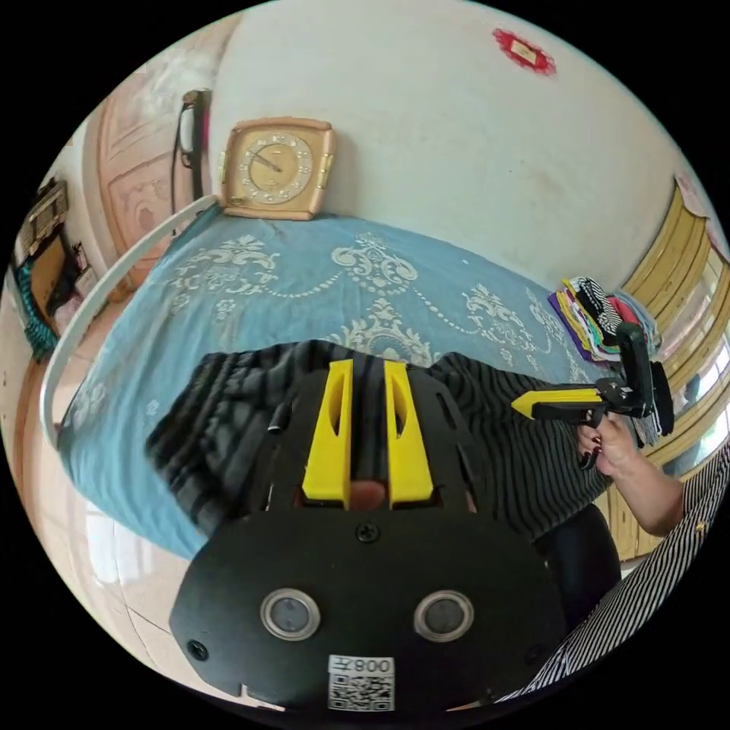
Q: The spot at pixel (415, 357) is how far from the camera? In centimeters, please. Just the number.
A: 47.1
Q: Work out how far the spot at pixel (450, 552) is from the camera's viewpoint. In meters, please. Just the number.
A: 0.042
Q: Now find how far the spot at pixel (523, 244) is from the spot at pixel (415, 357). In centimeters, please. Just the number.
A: 111.2
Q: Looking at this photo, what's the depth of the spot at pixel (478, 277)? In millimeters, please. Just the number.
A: 792
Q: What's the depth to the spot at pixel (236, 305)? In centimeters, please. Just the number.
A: 42.7
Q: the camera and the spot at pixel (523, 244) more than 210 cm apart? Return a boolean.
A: false
